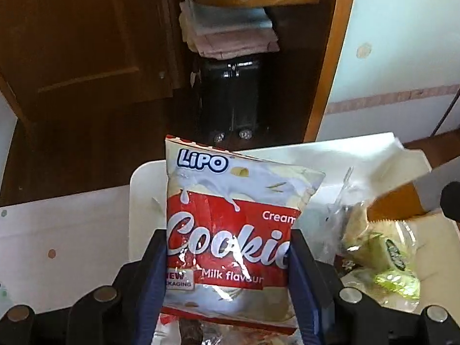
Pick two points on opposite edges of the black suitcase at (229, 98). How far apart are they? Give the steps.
Real size ≈ 23.0 cm
Endpoints: (195, 99), (259, 98)
Apparent size = sqrt((259 - 195)^2 + (99 - 98)^2) = 64 px
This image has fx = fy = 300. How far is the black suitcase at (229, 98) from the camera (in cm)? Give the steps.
Distance = focal length * real size / apparent size = 300 * 23.0 / 64 = 107.8 cm
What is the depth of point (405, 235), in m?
0.250
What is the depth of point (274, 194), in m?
0.112
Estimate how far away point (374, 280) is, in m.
0.202
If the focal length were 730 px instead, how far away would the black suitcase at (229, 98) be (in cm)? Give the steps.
Distance = focal length * real size / apparent size = 730 * 23.0 / 64 = 262.3 cm
